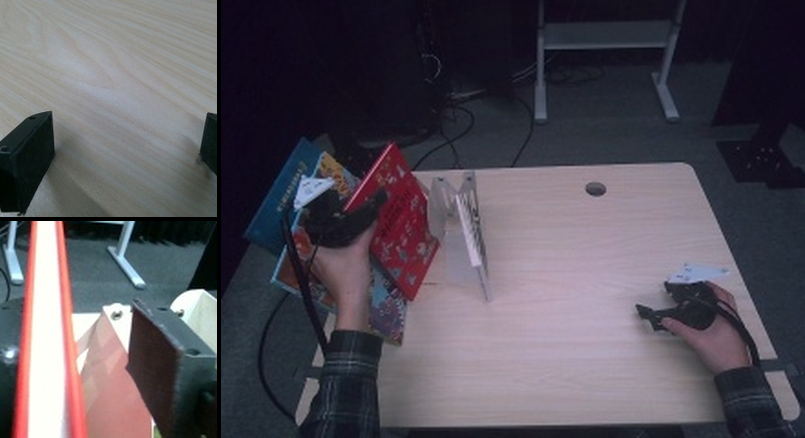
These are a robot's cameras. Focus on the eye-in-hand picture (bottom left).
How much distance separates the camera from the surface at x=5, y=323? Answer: Approximately 8.5 centimetres.
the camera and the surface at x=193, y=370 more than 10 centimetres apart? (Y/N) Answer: N.
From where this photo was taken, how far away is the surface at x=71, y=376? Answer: Approximately 7.1 centimetres.
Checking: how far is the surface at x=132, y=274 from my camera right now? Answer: Approximately 213.4 centimetres.
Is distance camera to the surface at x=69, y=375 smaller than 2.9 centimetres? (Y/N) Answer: N.
